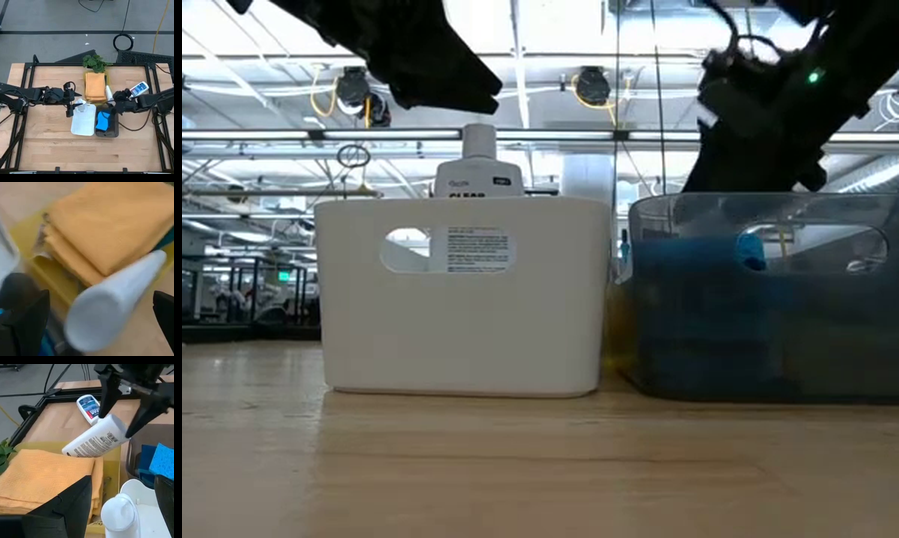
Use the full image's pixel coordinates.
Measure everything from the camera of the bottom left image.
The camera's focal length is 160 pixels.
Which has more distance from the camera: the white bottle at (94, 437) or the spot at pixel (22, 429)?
the spot at pixel (22, 429)
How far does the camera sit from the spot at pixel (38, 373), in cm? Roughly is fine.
approx. 336cm
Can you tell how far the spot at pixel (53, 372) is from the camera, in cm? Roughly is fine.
approx. 325cm
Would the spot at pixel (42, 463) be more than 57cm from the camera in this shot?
no
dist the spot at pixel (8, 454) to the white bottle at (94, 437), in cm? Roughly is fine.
approx. 18cm
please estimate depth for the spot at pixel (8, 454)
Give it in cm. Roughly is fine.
approx. 34cm
